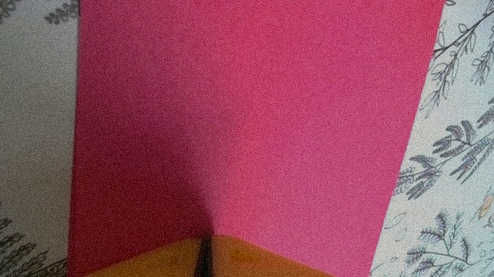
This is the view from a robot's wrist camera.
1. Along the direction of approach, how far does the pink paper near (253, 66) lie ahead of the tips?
0.6 centimeters from the fingertips.
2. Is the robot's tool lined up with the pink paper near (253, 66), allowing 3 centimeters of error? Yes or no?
No.
